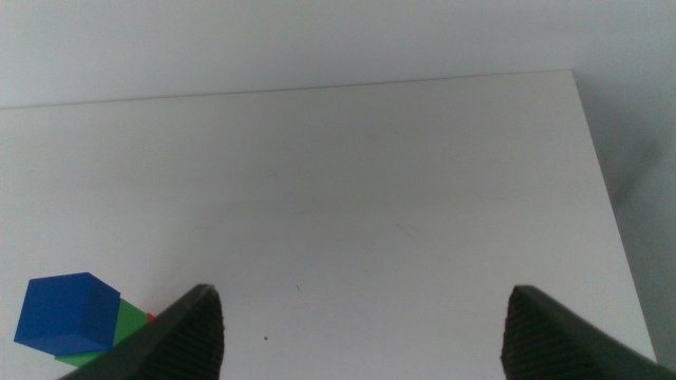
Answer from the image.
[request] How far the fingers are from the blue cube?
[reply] 33.2 cm
